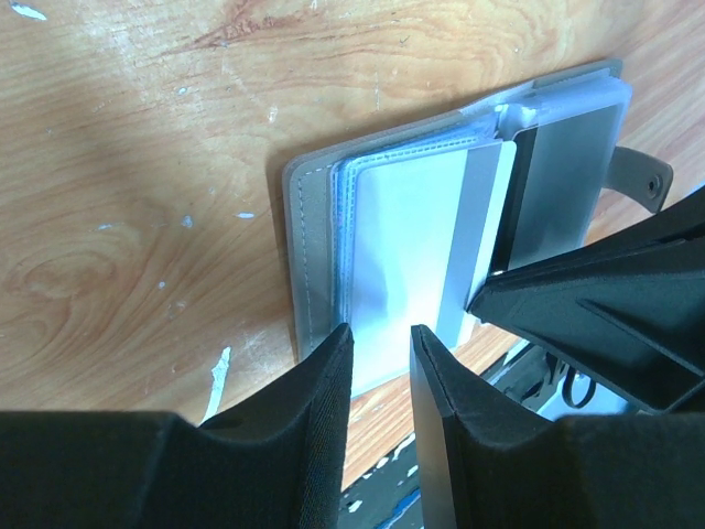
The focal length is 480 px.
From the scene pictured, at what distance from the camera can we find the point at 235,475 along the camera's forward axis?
0.147 ft

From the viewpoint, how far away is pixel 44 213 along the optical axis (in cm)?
9.0

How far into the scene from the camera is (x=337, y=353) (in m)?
0.11

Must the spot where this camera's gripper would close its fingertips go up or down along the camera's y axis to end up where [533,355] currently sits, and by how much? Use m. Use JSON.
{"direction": "down", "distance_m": 0.040}

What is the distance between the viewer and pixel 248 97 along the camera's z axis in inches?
4.05

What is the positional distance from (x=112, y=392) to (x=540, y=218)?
0.501ft

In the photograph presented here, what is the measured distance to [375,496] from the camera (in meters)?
0.25

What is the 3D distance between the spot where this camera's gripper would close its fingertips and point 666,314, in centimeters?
10.2

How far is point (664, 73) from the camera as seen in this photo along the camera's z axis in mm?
228

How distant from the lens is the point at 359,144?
0.409ft

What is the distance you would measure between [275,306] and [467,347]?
0.13 metres

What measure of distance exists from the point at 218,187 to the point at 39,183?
3.4 centimetres

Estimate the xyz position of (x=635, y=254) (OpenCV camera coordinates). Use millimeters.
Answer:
(96, -4, 155)

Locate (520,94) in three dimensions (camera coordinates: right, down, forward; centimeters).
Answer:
(5.6, -5.7, 15.6)

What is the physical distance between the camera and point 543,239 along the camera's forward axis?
0.617 ft

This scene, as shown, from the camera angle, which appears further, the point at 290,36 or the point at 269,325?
the point at 269,325

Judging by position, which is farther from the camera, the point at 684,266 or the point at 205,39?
the point at 684,266

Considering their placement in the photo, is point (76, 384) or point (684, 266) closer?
point (76, 384)

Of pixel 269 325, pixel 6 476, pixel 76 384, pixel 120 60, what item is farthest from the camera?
pixel 269 325

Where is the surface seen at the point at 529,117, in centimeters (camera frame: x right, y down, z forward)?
(5.7, -4.7, 15.0)

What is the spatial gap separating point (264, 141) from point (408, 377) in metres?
0.13

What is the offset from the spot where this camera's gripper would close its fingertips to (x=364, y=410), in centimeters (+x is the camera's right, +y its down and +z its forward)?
(-0.3, 4.1, 5.1)

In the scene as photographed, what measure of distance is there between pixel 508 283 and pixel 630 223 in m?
0.19

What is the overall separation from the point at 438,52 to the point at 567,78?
0.07 meters

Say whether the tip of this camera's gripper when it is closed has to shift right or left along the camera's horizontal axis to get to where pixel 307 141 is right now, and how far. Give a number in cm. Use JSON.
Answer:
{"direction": "left", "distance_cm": 1.9}

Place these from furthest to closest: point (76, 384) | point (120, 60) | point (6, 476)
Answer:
1. point (76, 384)
2. point (120, 60)
3. point (6, 476)

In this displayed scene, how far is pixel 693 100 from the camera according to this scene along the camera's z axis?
0.27 meters
